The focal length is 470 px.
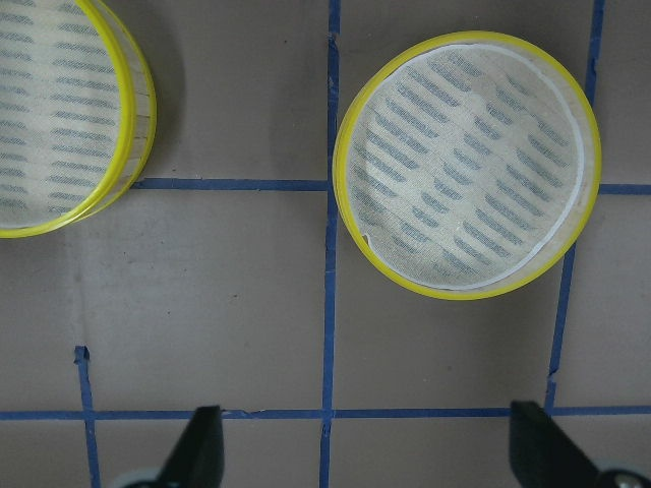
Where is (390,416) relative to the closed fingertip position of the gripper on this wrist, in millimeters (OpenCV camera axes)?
(54, 125, 340)

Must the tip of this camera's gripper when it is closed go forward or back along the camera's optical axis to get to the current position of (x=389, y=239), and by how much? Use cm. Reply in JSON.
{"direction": "forward", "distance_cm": 27.3}

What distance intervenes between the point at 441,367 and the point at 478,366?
1.51 inches

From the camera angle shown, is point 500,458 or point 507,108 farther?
point 500,458

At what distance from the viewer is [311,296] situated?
1.539 feet

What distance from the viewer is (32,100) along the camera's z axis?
1.297 feet

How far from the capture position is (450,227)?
433mm

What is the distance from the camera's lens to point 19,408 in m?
0.482

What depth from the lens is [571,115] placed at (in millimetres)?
401

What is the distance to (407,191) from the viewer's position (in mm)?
424

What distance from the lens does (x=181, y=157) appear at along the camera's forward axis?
0.435 meters

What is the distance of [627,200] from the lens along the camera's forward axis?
0.460 meters

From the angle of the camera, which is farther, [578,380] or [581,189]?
[578,380]

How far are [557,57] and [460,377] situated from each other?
0.324m

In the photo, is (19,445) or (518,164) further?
(19,445)

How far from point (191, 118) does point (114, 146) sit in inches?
2.79

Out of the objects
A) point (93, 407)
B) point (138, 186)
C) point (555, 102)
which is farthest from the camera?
point (93, 407)

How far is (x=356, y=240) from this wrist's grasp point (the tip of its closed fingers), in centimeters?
24.5

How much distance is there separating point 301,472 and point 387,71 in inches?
16.26

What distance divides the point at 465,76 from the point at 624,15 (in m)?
0.163

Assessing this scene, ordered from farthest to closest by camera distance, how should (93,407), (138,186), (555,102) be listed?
(93,407), (138,186), (555,102)

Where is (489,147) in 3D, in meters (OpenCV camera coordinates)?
(0.144, -0.085, 0.419)

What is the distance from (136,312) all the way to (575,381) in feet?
1.502

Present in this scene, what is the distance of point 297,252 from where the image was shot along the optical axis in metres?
0.459

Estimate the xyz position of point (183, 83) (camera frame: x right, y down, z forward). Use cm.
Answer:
(-12.8, -14.3, 42.2)

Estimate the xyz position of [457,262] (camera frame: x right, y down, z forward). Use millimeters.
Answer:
(120, 17, 440)

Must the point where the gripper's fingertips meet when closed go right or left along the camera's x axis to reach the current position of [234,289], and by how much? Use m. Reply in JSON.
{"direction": "left", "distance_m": 0.103}
